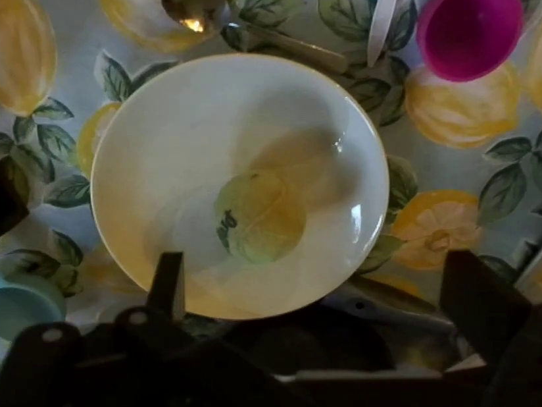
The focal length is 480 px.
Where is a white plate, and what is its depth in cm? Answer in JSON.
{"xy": [169, 126], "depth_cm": 34.1}
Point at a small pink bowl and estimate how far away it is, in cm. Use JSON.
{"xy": [469, 29], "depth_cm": 30.5}
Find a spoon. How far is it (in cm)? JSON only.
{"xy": [194, 5], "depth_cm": 29.7}
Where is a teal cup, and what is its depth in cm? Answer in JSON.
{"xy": [21, 309], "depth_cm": 40.9}
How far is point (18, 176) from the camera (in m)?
0.38
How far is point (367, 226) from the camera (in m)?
0.36
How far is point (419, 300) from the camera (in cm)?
41.7
